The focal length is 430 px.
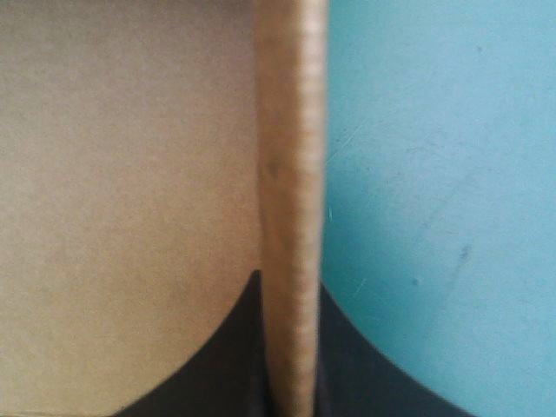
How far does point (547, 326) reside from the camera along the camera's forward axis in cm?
27.8

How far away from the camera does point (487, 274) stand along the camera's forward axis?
291 mm

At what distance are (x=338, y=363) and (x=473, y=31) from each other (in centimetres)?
31.0

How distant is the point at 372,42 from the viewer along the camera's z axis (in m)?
0.332

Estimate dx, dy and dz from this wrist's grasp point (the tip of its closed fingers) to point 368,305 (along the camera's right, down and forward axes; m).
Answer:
(0.064, 0.051, 0.184)

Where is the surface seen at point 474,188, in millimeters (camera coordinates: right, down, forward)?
(137, 0, 301)

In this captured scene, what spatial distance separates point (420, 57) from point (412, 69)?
0.035 feet

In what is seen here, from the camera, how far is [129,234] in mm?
171

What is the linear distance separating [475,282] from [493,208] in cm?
5.2

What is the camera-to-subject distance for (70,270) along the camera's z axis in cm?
17.6

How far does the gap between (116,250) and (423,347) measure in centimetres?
21.9

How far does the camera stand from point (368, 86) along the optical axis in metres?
0.328

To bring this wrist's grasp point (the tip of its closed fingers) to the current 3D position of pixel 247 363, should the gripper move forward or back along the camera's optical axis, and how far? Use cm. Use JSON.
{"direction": "back", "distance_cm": 4.8}

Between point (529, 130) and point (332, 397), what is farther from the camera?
point (529, 130)

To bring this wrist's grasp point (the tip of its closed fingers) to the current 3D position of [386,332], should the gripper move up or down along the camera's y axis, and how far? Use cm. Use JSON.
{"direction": "down", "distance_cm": 6.8}

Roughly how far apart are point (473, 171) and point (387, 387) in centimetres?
26.8

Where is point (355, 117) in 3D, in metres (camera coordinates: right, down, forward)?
(0.060, -0.054, 0.327)

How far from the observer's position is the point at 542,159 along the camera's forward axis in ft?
0.961

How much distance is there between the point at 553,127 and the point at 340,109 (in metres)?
0.145

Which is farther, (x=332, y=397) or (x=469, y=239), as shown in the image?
(x=469, y=239)

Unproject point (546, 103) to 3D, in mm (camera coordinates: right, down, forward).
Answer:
(184, -58, 297)

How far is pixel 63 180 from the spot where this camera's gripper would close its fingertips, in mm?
103

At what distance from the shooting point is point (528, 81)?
0.302 m

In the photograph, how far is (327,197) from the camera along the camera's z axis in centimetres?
32.4
